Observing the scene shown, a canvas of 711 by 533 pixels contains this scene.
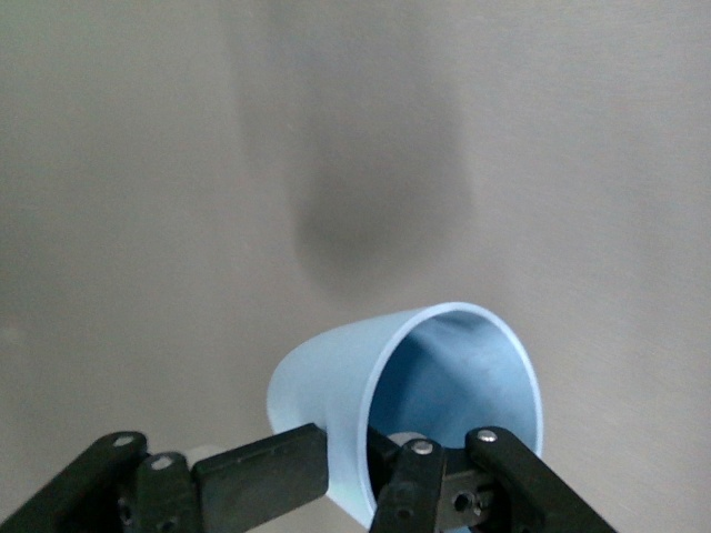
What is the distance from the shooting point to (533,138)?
24.1 centimetres

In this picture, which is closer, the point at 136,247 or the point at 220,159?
the point at 220,159

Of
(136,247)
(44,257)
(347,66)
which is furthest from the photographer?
(44,257)

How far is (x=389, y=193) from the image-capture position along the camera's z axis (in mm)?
274

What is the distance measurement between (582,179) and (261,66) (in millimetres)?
209

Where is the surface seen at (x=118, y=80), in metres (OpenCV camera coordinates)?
(-0.176, -0.140, 0.313)

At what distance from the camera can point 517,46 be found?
23.2 cm

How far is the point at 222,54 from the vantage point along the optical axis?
28.4 cm

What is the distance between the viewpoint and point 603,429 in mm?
268

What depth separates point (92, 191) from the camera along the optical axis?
0.345m

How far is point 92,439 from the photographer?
419 millimetres

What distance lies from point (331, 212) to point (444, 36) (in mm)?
124

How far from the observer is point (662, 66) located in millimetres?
215

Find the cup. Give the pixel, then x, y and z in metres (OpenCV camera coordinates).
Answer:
(404, 400), at (0.021, 0.059, 0.196)

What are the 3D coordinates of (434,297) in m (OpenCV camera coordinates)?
(0.049, 0.017, 0.281)

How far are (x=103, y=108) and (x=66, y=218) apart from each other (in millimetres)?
102

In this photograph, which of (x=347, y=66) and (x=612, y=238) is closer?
(x=612, y=238)

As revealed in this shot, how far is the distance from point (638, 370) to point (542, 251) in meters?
0.091
